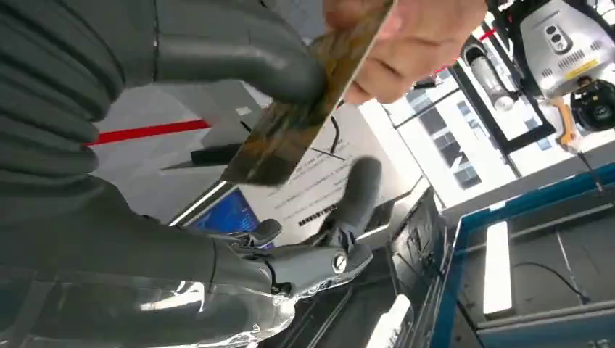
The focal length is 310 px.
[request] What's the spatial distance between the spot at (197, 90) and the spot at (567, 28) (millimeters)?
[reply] about 1565 millimeters
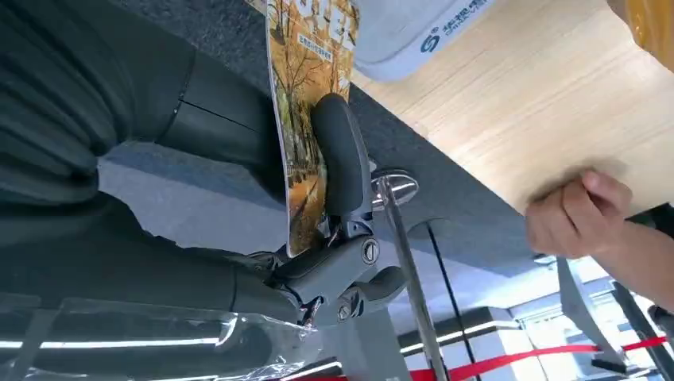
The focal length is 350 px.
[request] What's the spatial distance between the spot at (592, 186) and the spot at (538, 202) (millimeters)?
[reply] about 54 millimeters
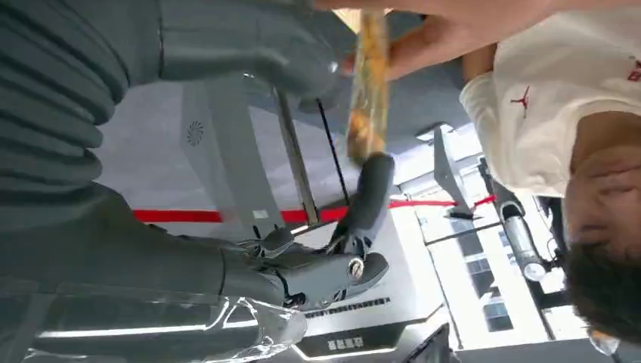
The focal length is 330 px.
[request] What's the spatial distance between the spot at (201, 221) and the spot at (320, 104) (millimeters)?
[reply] about 1574 millimeters
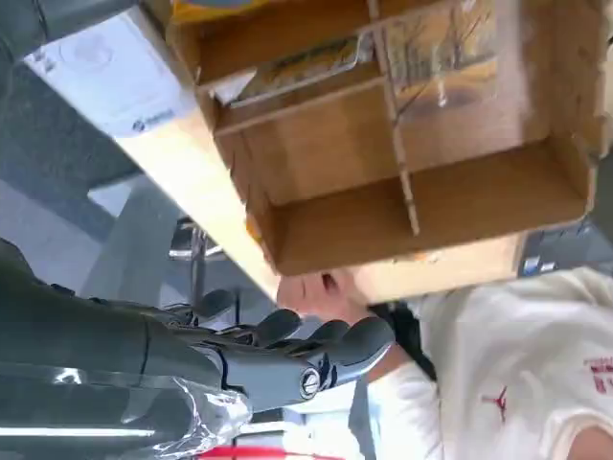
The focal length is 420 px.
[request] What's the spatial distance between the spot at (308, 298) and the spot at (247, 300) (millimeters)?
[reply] about 2028 millimeters
